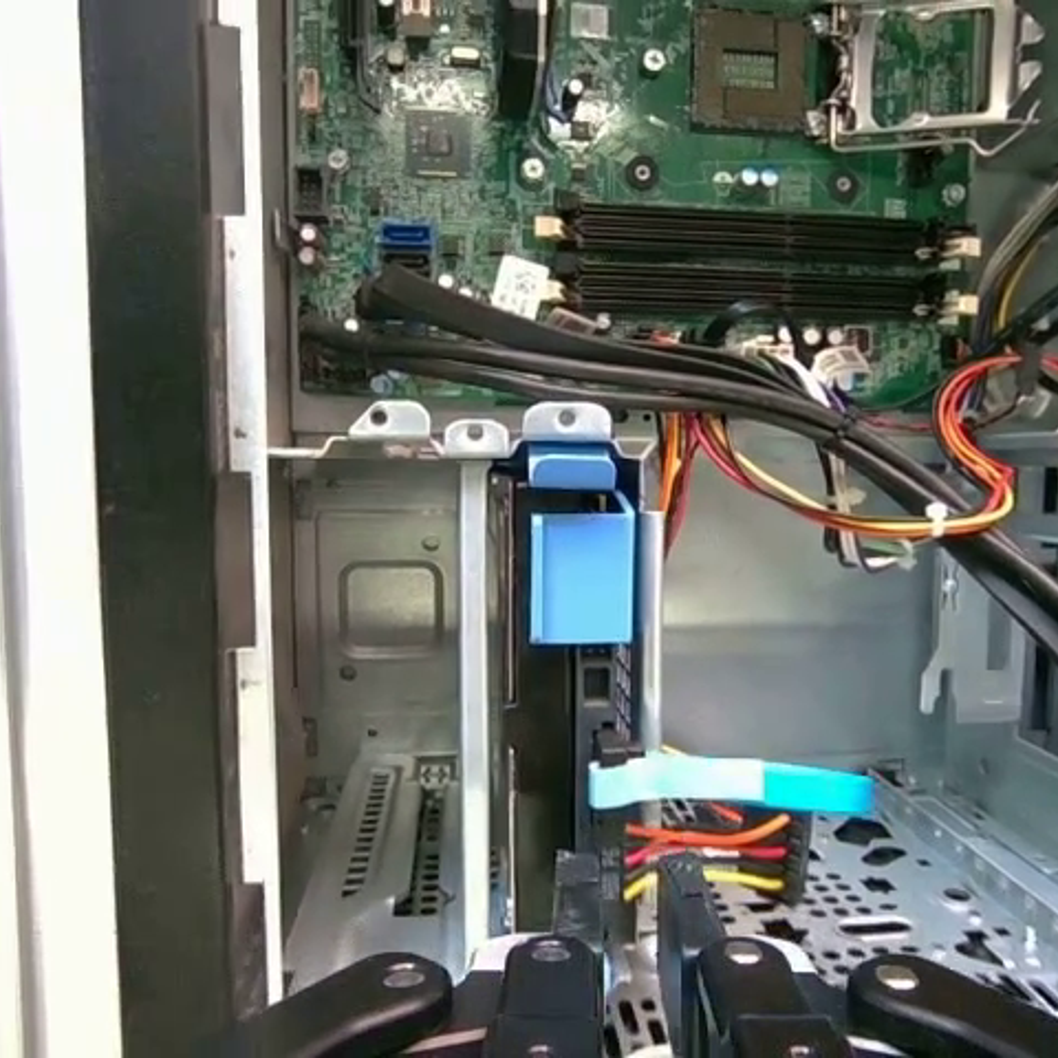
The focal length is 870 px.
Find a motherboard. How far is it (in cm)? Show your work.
Position in the image: (616, 166)
Opposite edges: (293, 182), (963, 205)
Apparent size = √((963 - 293)² + (205 - 182)²) = 670 px
True size ≈ 24.1 cm
Depth = focal length × true size / apparent size = 870 × 24.1 / 670 = 31.3 cm
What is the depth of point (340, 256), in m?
0.29
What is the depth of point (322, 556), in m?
0.32
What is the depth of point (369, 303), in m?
0.27
